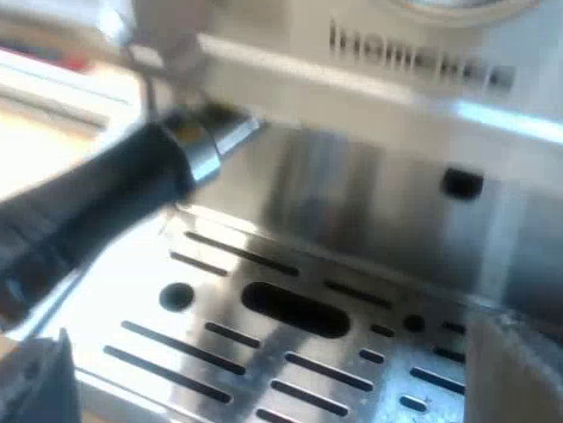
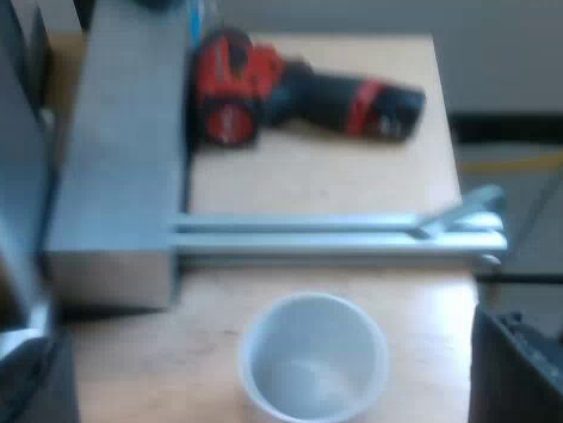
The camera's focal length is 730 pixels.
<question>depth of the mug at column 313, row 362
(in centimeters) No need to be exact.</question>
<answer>Around 47 cm.</answer>
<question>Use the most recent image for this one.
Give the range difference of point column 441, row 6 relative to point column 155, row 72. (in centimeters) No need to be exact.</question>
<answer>Around 73 cm.</answer>
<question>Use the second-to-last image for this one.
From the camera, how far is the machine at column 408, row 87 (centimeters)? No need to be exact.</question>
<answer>Around 16 cm.</answer>
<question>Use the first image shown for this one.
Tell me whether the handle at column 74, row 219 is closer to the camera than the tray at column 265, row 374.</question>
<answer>Yes.</answer>
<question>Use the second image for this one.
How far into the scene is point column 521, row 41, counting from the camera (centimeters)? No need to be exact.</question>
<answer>Around 134 cm.</answer>
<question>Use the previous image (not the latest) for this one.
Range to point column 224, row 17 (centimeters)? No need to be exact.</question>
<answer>Around 17 cm.</answer>
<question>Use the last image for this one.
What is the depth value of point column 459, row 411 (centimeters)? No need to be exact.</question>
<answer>Around 49 cm.</answer>
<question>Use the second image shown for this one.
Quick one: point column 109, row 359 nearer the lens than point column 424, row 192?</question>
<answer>Yes.</answer>
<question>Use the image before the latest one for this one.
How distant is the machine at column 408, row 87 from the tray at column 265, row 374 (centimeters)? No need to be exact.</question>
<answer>Around 20 cm.</answer>
